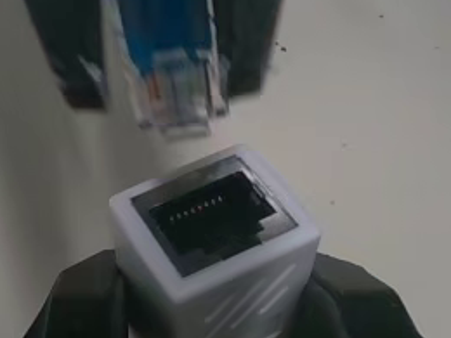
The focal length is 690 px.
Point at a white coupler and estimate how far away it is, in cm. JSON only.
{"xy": [210, 267], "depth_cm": 7.7}
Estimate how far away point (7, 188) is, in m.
0.118
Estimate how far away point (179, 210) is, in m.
0.083
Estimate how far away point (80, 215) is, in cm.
11.5
